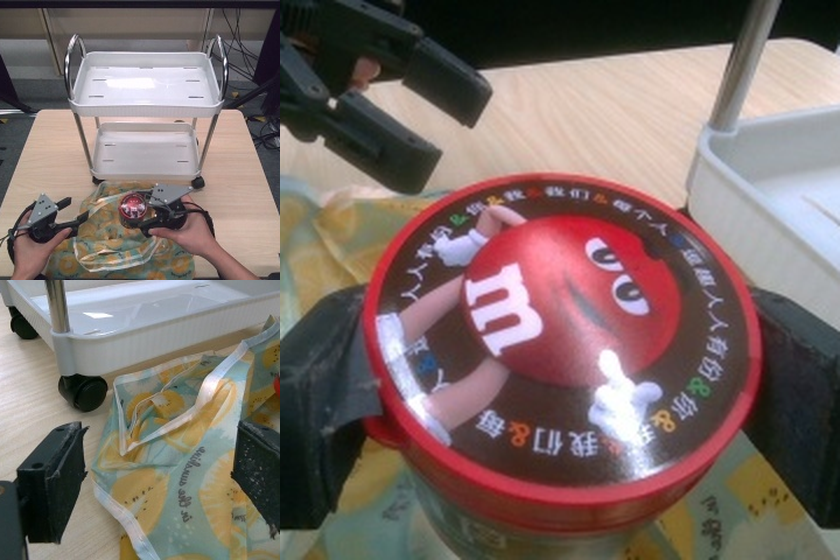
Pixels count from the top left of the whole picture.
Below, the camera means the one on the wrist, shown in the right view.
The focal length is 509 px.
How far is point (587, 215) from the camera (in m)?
0.083
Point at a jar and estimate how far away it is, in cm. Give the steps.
Location: (558, 351)
Opposite edges: (374, 365), (759, 365)
Size in pixels = 759 - 374 = 385 px
Real size ≈ 5.3 cm
Depth = focal length × real size / size in pixels = 509 × 5.3 / 385 = 7.0 cm
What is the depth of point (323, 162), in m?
0.345
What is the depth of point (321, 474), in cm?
6.7
